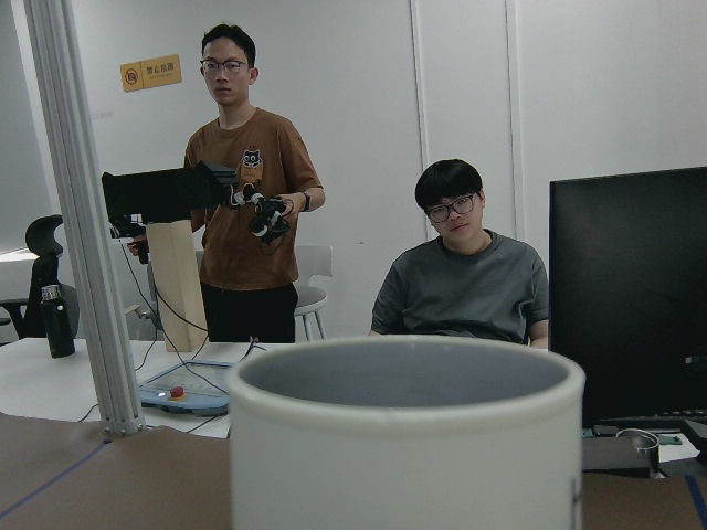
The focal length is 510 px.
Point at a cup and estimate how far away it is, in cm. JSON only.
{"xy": [411, 433], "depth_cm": 10.2}
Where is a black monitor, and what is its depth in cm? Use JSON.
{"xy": [626, 232], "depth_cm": 61.1}
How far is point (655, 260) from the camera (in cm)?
61.9
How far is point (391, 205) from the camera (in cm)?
260.2
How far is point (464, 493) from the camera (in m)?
0.105
